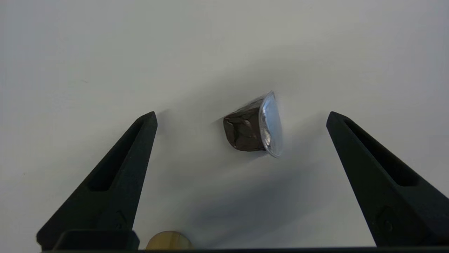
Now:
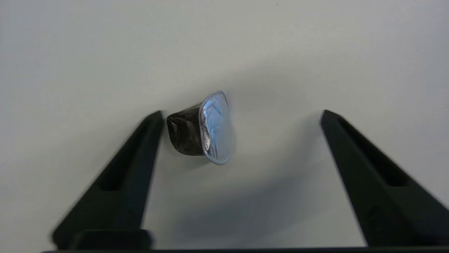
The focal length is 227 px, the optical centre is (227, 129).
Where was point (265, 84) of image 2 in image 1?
[309, 81]
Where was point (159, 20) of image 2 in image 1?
[209, 28]
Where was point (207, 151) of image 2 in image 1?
[267, 146]
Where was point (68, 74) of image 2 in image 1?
[128, 84]
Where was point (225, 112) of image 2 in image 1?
[276, 110]
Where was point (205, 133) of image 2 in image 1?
[265, 130]
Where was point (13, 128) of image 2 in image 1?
[82, 136]
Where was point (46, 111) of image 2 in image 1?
[110, 119]
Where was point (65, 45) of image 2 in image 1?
[124, 58]
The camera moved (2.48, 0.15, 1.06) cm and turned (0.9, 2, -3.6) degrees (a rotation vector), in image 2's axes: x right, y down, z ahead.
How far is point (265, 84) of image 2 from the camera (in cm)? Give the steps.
In image 1: (309, 81)
Lens distortion: small
Without the rotation = (309, 81) rotated by (-0.9, -2, 3.6) degrees = (303, 90)
Disparity in x = 303 - 265 = 38 px
Pixels from centre = 303 - 227 = 76 px
Depth = (focal length * move right - pixels from centre * move ahead) / disparity = (227 * 2.48 - 76 * 1.06) / 38 = (562.96 - 80.56) / 38 = 482.4 / 38 = 12.7 cm
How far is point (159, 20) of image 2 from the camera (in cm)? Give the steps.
In image 1: (209, 28)
Lens distortion: small
Without the rotation = (209, 28) rotated by (-0.9, -2, 3.6) degrees = (207, 31)
Disparity in x = 207 - 159 = 48 px
Pixels from centre = 207 - 227 = -20 px
Depth = (focal length * move right - pixels from centre * move ahead) / disparity = (227 * 2.48 - (-20) * 1.06) / 48 = (562.96 - (-21.2)) / 48 = 584.16 / 48 = 12.2 cm
